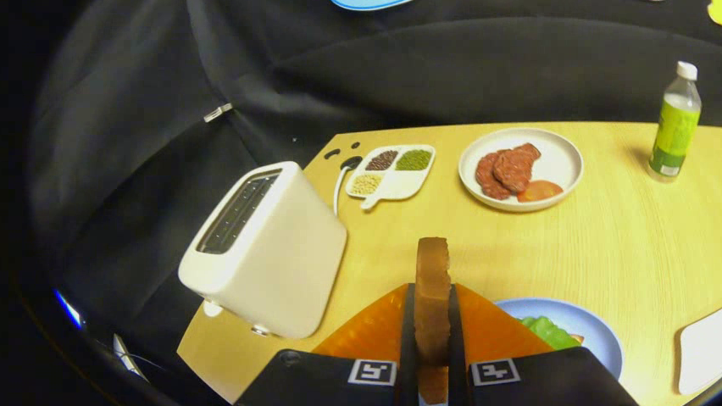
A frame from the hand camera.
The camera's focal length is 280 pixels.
The camera sees the white divided dish at pixel <416, 181> at a depth of 17.5 in.
The wooden table at pixel <649, 245> is at a depth of 7.6 in.
The distance from the white divided dish at pixel <416, 181> to the wooden table at pixel <649, 245> is 14.5 in.
From the lens, pixel <569, 73> is about 14.7 in away.
